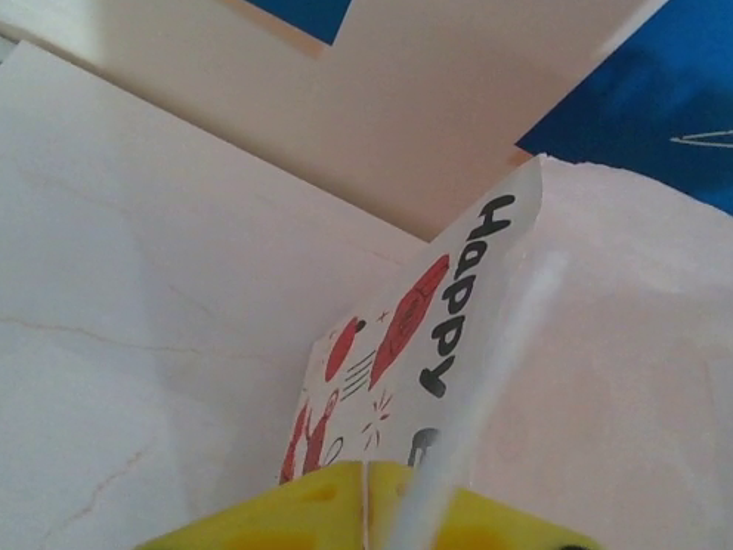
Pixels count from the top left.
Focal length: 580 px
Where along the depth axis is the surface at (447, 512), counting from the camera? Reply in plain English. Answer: 7.3 cm from the camera.
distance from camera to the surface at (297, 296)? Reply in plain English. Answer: The surface at (297, 296) sits about 40.9 cm away.
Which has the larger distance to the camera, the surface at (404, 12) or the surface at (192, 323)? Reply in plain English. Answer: The surface at (192, 323), I'd say.
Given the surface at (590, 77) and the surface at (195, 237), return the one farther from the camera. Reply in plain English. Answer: The surface at (195, 237) is farther.
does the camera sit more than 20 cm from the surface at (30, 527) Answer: yep
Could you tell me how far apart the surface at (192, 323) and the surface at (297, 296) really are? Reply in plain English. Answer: approx 7.4 cm
